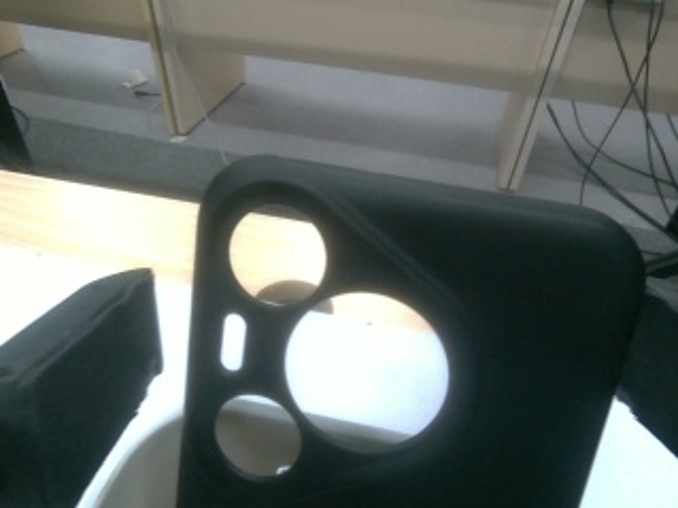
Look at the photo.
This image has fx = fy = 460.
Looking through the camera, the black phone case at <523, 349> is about 3.1 in away.
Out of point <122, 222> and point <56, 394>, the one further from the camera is point <122, 222>.
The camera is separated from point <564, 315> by 3.1 in.
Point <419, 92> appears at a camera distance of 82.5 in.
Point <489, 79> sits 54.1 in from the camera.
